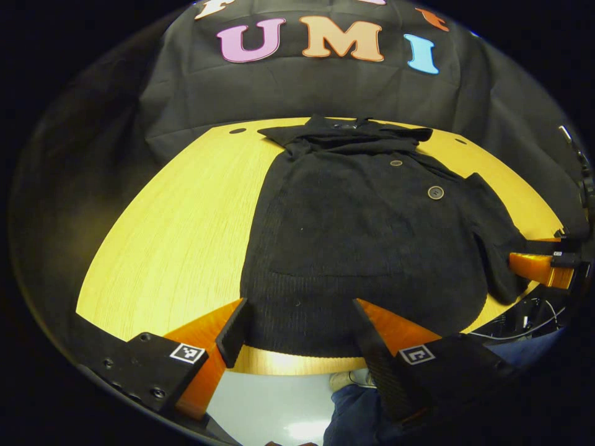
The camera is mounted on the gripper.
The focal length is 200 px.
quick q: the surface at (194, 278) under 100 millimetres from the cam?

no

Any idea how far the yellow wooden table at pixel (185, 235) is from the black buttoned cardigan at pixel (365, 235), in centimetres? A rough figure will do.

Straight line: 20 centimetres.

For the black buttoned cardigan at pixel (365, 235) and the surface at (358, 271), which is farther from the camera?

The black buttoned cardigan at pixel (365, 235) is deeper.

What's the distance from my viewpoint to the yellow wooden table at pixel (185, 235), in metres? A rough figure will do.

Depth: 0.20 metres.

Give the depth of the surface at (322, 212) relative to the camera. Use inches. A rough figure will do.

Its depth is about 8 inches.

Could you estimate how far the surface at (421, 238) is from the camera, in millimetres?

Looks like 170 millimetres.

